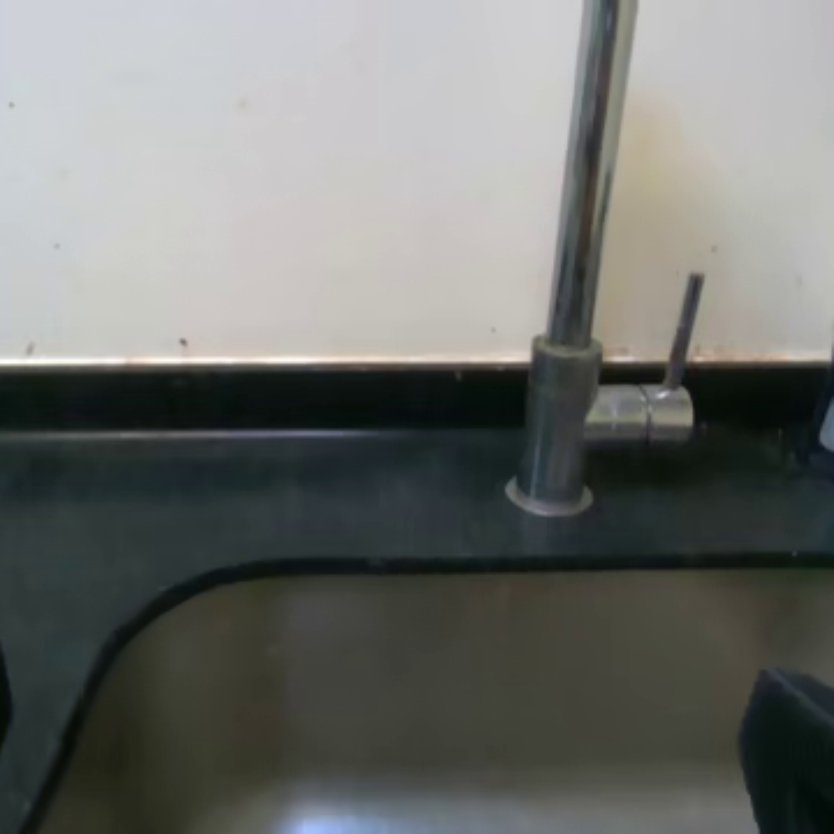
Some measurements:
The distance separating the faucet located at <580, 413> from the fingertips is 326 mm.
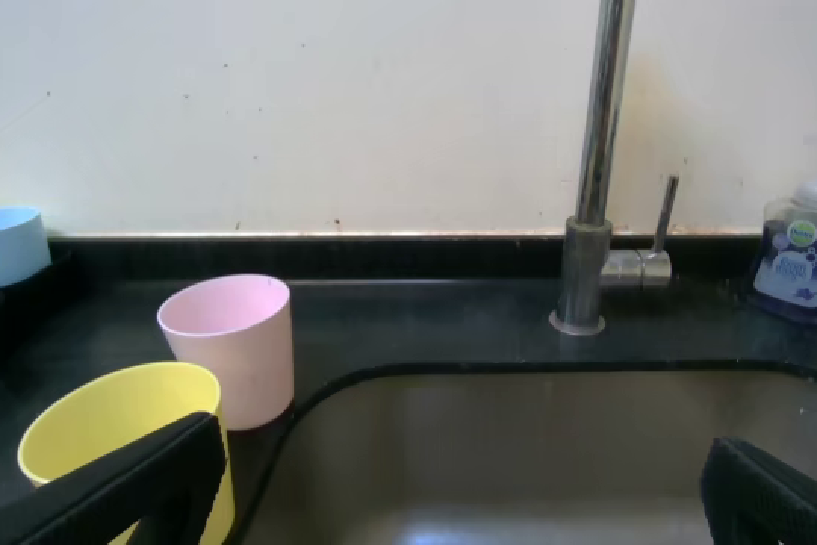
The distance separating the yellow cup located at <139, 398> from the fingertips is 226 mm.
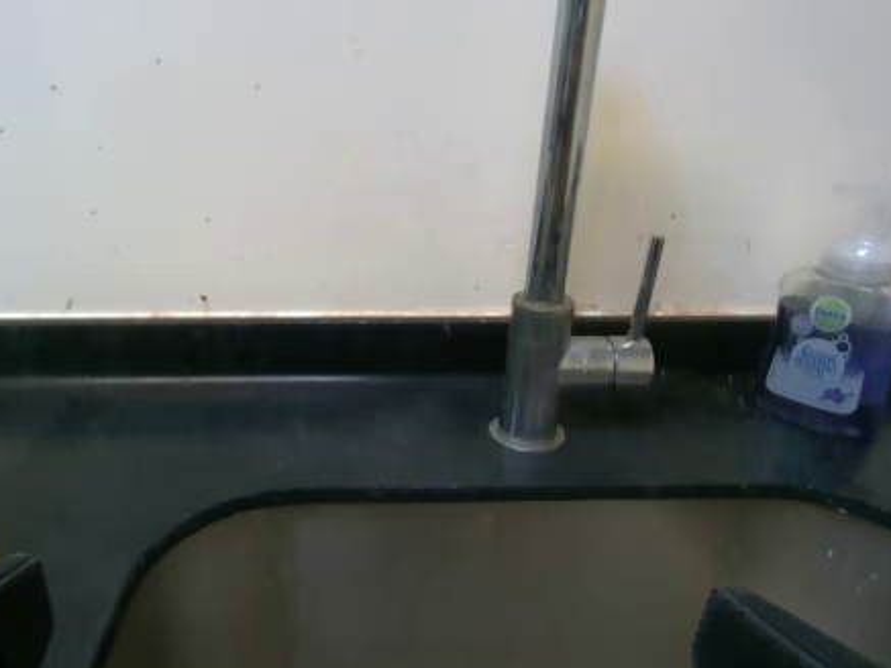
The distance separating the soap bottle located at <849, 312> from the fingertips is 447 mm.
